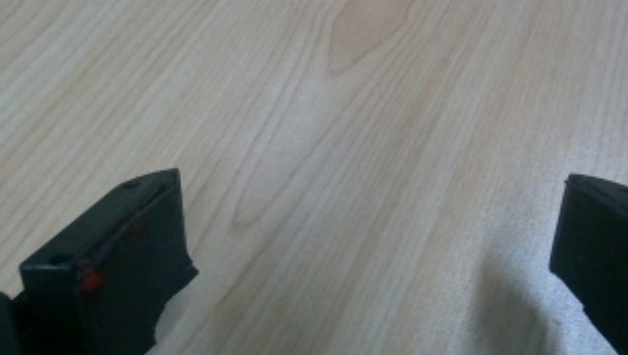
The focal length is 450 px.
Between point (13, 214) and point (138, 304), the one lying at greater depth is point (13, 214).
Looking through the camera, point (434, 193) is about 0.12m away.
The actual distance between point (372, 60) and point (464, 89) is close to 0.03m.
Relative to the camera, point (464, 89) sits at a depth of 0.14m.
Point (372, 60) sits 0.15m from the camera.
